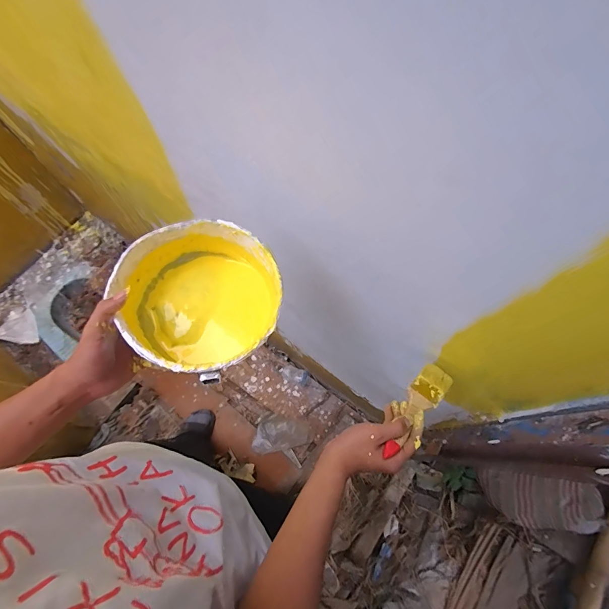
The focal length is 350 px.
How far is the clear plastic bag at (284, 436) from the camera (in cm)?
128.1
